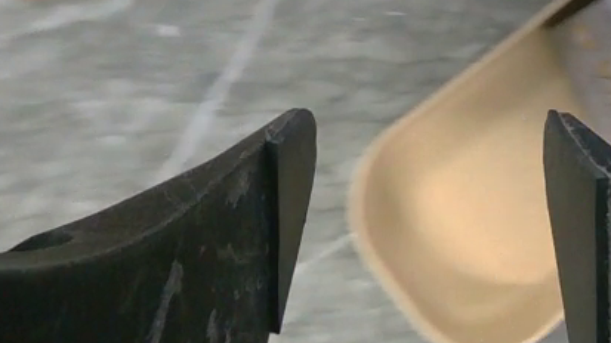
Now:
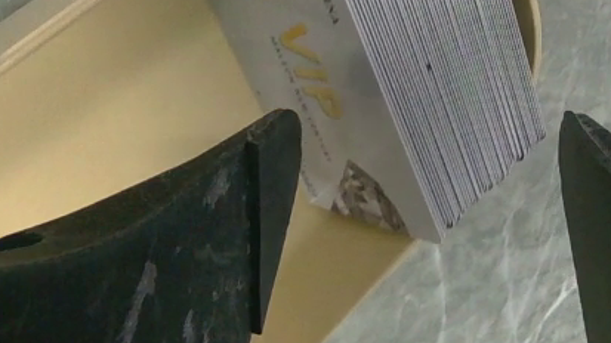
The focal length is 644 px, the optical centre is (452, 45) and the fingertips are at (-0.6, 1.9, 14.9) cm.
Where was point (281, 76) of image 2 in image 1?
[597, 95]
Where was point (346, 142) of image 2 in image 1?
out of view
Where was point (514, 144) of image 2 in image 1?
out of view
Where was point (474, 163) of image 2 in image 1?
out of view
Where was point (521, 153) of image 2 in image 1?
out of view
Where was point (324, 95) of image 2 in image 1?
out of view
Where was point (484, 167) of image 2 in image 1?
out of view
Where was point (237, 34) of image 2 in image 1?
[573, 80]
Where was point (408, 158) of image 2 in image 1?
out of view
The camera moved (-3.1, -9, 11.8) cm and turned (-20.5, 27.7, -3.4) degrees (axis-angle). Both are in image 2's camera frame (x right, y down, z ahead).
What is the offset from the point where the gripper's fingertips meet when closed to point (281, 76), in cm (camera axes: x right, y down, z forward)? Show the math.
In image 1: (597, 95)
Lens distortion: small
Without the rotation = (597, 95) rotated by (20.5, -27.7, 3.4) degrees = (279, -147)
Shift in y = -147 - 76 = -223 px
Pixels from centre = -147 - 45 = -192 px
Depth = (focal length * move down - pixels from centre * move ahead) / shift = (644 * (-9) - (-192) * 11.8) / (-223) = (-5796 - (-2265.6)) / (-223) = -3530.4 / (-223) = 15.8 cm
Right of the camera = (x - centre x) * depth / focal length = (281 - 452) * 15.8 / 644 = -4.2 cm
Down from the camera = (y - centre y) * depth / focal length = (76 - 45) * 15.8 / 644 = 0.8 cm
From the fingertips = (right, down, depth) - fingertips = (-4.2, 0.8, 15.8) - (-0.6, 1.9, 14.9) = (-3.6, -1.1, 0.9) cm
Between the fingers? maybe
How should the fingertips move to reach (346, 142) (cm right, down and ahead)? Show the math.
In image 1: out of view, so can't triangulate
Estimated depth: about 16.3 cm
Right of the camera = (x - centre x) * depth / focal length = (346 - 452) * 16.3 / 644 = -2.7 cm
Down from the camera = (y - centre y) * depth / focal length = (142 - 45) * 16.3 / 644 = 2.5 cm
From the fingertips = (right, down, depth) - fingertips = (-2.7, 2.5, 16.3) - (-0.6, 1.9, 14.9) = (-2.1, 0.6, 1.4) cm
Between the fingers? maybe
